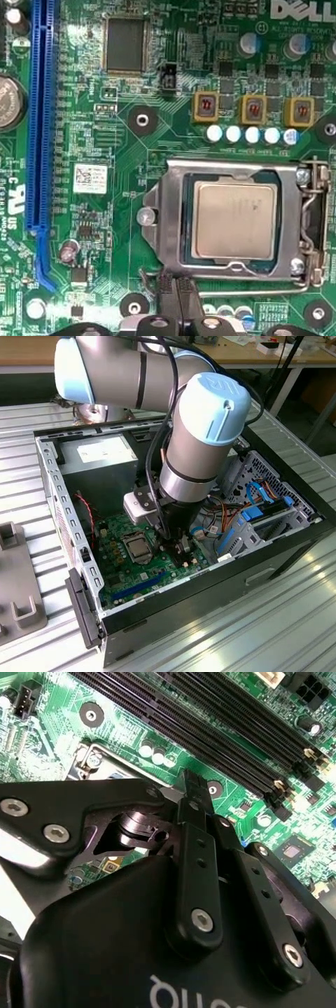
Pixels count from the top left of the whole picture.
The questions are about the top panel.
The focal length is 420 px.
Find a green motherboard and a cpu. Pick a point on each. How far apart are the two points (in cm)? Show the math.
Green motherboard: at (138, 59), depth ≈ 16.3 cm
Cpu: at (232, 221), depth ≈ 16.2 cm
Difference across the image ≈ 7.3 cm
Depth difference = 16.3 - 16.2 = 0.1 cm
Straight-line distance = √(difference across the image² + depth difference²) = √(7.3² + 0.1²) = 7.3 cm
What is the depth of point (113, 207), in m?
0.167
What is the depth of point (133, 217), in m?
0.168
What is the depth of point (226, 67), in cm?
16.5
